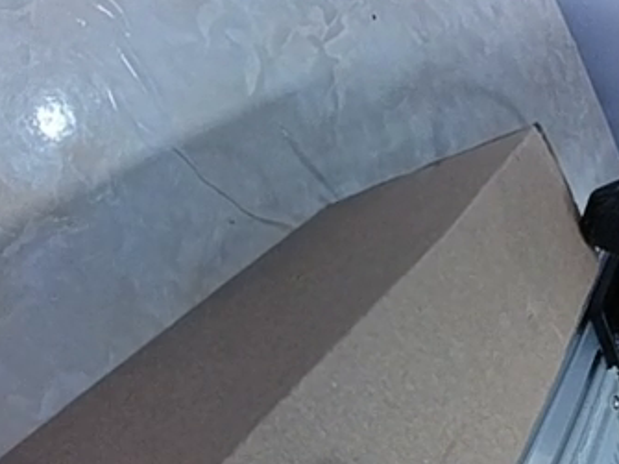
Depth estimate for the paper box near 327,365, please.
0.103 metres
From the camera's point of view, which is nearer: the spot at pixel 499,26 or the spot at pixel 169,159?
the spot at pixel 169,159
Work out how far the spot at pixel 307,348 is from the camera's viewpoint.
0.111 metres
